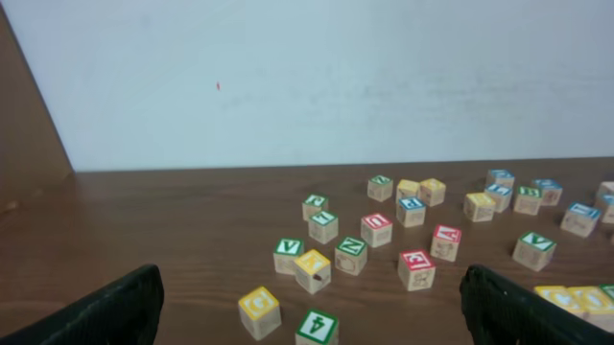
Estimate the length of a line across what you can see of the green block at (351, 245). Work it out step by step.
True size ≈ 2.8 cm
Opposite edges: (341, 241), (363, 250)
Apparent size = sqrt((363 - 341)^2 + (250 - 241)^2) = 24 px
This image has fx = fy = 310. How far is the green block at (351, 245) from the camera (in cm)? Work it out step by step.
Depth = focal length * true size / apparent size = 310 * 2.8 / 24 = 36.2 cm
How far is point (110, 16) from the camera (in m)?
0.541
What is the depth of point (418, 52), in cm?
54.8
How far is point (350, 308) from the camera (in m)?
0.327
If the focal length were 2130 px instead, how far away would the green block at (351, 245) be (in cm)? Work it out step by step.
Depth = focal length * true size / apparent size = 2130 * 2.8 / 24 = 248.5 cm
